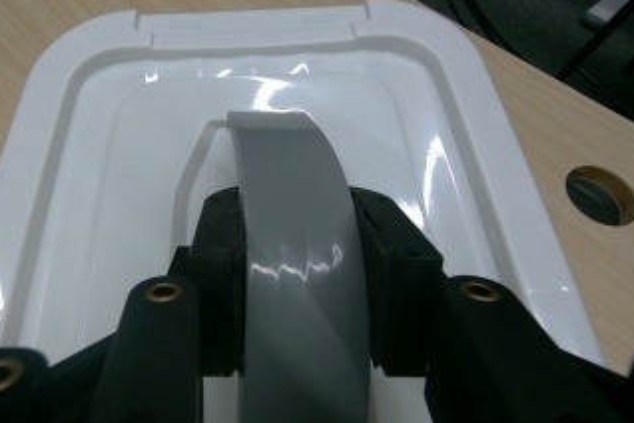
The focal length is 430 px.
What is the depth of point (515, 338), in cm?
6.1
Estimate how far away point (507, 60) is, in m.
0.372
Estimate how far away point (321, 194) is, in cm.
9.6
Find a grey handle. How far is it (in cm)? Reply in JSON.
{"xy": [294, 244], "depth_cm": 8.6}
